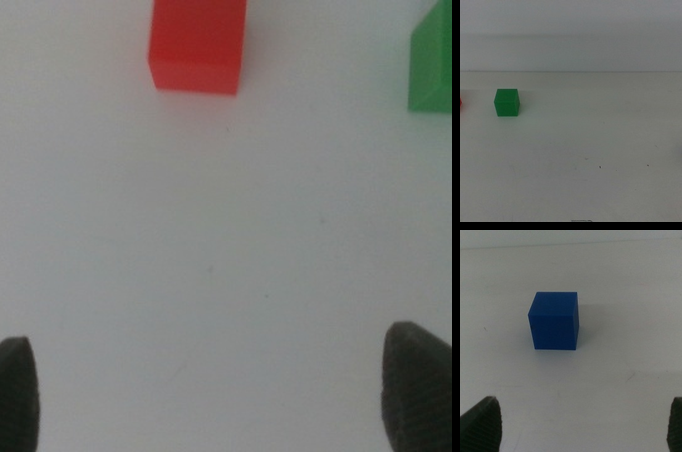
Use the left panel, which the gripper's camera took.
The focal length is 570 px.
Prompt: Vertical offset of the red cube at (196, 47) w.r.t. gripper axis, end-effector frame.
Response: 4.8 centimeters up.

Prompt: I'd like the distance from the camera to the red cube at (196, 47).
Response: About 28.9 centimeters.

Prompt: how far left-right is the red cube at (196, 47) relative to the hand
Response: 0.3 centimeters to the left.

